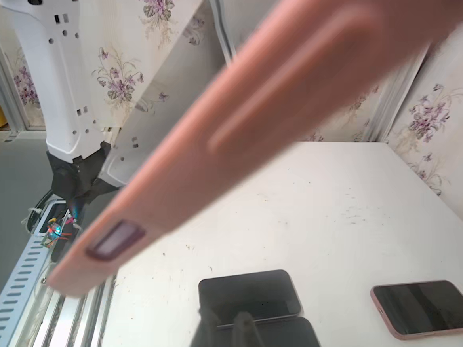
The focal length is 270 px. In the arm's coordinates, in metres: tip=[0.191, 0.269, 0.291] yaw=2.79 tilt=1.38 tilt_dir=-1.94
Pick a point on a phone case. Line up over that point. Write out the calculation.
Phone case: pixel (290, 339)
Spot straight below the gripper: (220, 326)
Gap right in the image: about 0.119 m
Gap up in the image: about 0.116 m, ignoring height (the point only appears below the landing spot because of the viewpoint)
Image right, in the arm's axes = (cos(yaw), sin(yaw)) = (cos(2.79), sin(2.79)) = (-0.939, 0.344)
Image up, in the arm's axes = (-sin(yaw), cos(yaw)) = (-0.344, -0.939)
Move = gap right * image right + gap up * image up = 0.119 * (-0.939, 0.344) + 0.116 * (-0.344, -0.939) = (-0.152, -0.068) m
New position = tip + move = (0.191, 0.269) + (-0.152, -0.068) = (0.039, 0.201) m
Distance to move = sqrt((-0.152)^2 + (-0.068)^2) = 0.167 m
Lined up before moving (within 0.02 m)? 0.167 >= 0.02, so no
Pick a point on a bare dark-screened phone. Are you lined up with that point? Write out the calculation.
Bare dark-screened phone: pixel (261, 293)
Spot straight below the gripper: (220, 326)
Gap right in the image: about 0.086 m
Gap up in the image: about 0.177 m
Image right, in the arm's axes = (cos(yaw), sin(yaw)) = (cos(2.79), sin(2.79)) = (-0.939, 0.344)
Image up, in the arm's axes = (-sin(yaw), cos(yaw)) = (-0.344, -0.939)
Move = gap right * image right + gap up * image up = 0.086 * (-0.939, 0.344) + 0.177 * (-0.344, -0.939) = (-0.142, -0.137) m
New position = tip + move = (0.191, 0.269) + (-0.142, -0.137) = (0.049, 0.132) m
Distance to move = sqrt((-0.142)^2 + (-0.137)^2) = 0.197 m
Lined up (within 0.02 m)? 0.197 >= 0.02, so no
